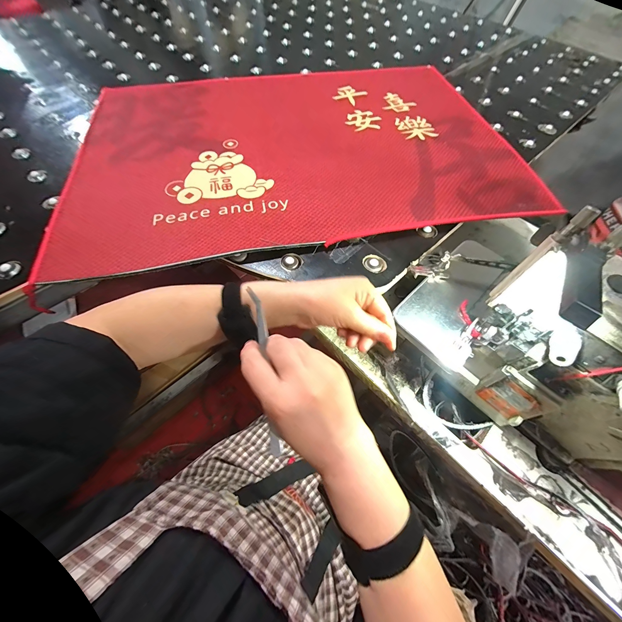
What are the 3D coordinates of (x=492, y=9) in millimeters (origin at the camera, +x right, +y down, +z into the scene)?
(843, -1402, 1228)

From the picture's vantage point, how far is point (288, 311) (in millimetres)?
283

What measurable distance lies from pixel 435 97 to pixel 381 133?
21.8 centimetres

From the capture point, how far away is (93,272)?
38.7cm

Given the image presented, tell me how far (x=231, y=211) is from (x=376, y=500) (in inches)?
17.72

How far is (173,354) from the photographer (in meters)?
0.293

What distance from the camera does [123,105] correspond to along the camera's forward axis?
637 mm

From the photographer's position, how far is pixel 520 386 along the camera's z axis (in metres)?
0.338

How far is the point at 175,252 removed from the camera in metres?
0.406

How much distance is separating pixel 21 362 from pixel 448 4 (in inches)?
82.38

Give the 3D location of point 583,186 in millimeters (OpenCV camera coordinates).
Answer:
(1473, -672, 1430)

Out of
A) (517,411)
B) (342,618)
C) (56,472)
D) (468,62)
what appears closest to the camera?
(56,472)

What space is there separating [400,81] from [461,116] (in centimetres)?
21.7

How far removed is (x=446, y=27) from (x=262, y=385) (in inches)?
56.03

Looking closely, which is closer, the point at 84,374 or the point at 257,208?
the point at 84,374

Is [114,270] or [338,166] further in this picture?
[338,166]

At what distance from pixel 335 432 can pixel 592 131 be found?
1.982 meters

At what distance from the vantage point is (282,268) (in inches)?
16.29

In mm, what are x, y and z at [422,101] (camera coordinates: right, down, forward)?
(277, -524, 659)

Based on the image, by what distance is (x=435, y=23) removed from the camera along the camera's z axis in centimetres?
97.0

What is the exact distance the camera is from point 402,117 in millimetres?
625

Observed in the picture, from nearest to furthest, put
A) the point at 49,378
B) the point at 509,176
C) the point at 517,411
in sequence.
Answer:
the point at 49,378, the point at 517,411, the point at 509,176
